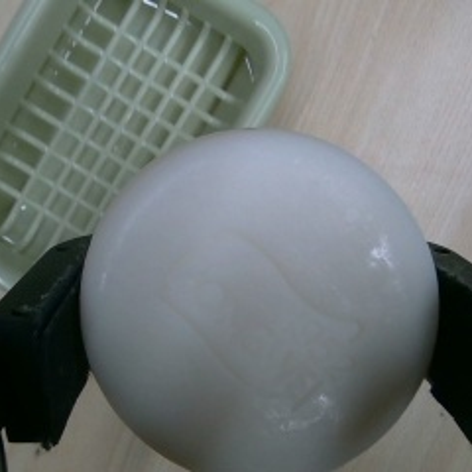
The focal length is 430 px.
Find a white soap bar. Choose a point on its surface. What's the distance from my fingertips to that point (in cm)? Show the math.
Where the fingertips would meet: at (245, 264), depth: about 11.4 cm
White soap bar: at (258, 286), depth: about 7.1 cm
Forward = object depth - fingertip depth = 7.1 - 11.4 = -4.3 cm
Right of the fingertips: about -0.1 cm
Down from the fingertips: about 0.1 cm
Total distance = sqrt(forward^2 + right^2 + down^2) = sqrt((-4.3)^2 + (-0.1)^2 + 0.1^2) = 4.3 cm
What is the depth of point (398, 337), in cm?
7.2
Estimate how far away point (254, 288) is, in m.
0.071
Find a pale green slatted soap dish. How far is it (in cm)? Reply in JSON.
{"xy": [117, 77], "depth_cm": 15.7}
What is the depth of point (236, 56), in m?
0.159
